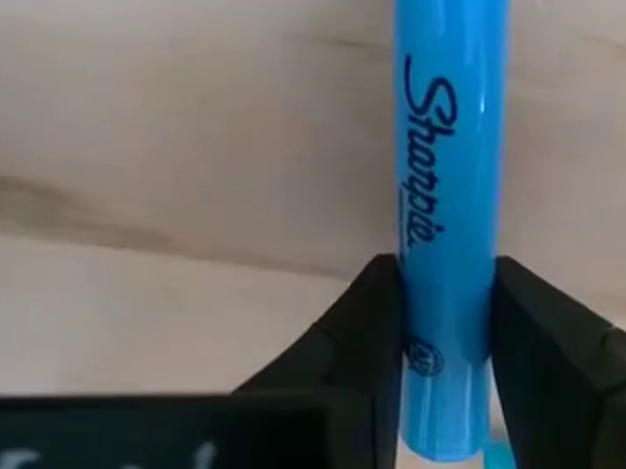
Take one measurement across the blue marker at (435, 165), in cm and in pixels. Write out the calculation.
Physical size: about 1.6 cm
Edges: (398, 165), (501, 165)
Size in pixels = 501 - 398 = 103 px
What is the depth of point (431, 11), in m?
0.077
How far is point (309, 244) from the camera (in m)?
0.123
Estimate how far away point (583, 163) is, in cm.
11.6
